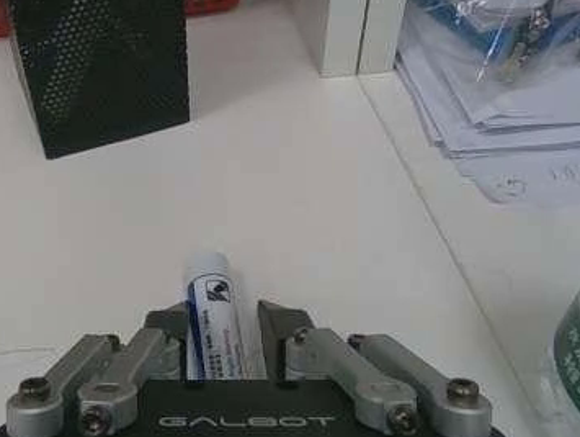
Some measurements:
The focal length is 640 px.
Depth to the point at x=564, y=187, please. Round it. about 29 centimeters
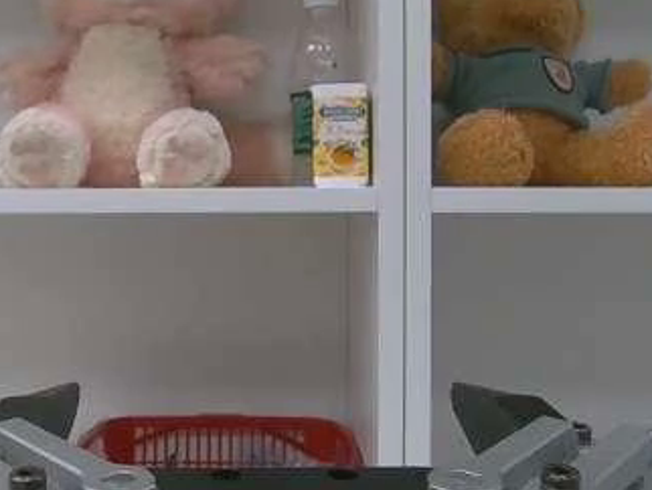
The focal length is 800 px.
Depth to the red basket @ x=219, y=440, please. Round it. about 81 centimeters
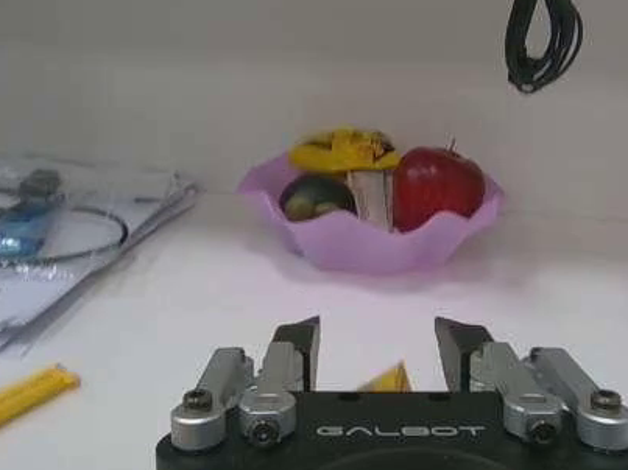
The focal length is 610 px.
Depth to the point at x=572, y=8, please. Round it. about 33 centimeters
